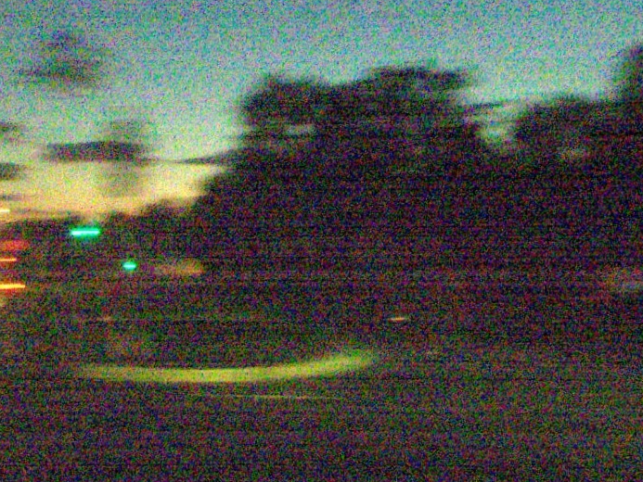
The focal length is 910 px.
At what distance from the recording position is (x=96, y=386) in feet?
36.2

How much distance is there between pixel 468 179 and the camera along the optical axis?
45.0 meters

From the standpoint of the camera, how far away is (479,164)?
45286mm

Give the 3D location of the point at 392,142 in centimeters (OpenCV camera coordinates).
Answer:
(322, -441, 4352)

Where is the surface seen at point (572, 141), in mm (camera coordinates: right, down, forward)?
(16780, -6436, 63939)

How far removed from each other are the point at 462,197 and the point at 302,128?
872 inches

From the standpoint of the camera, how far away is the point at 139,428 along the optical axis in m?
8.22

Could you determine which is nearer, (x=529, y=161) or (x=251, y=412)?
(x=251, y=412)

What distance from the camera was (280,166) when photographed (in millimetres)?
59499

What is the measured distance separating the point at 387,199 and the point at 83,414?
4557 centimetres

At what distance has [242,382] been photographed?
37.2 ft

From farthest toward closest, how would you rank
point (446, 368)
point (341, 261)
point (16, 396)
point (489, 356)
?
point (341, 261), point (489, 356), point (446, 368), point (16, 396)

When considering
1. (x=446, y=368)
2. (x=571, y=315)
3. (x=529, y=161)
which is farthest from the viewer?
(x=529, y=161)

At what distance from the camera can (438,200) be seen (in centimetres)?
4439

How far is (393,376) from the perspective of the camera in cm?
1243

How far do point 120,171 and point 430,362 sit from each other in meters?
5.60

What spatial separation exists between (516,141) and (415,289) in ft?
112

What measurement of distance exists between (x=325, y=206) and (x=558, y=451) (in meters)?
45.2

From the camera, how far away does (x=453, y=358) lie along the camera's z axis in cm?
1547

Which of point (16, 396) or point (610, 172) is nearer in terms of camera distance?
point (16, 396)

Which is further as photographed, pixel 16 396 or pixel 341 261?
pixel 341 261

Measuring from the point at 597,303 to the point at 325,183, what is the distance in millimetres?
27226

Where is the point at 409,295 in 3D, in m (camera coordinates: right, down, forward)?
(3.66, 2.24, 39.12)
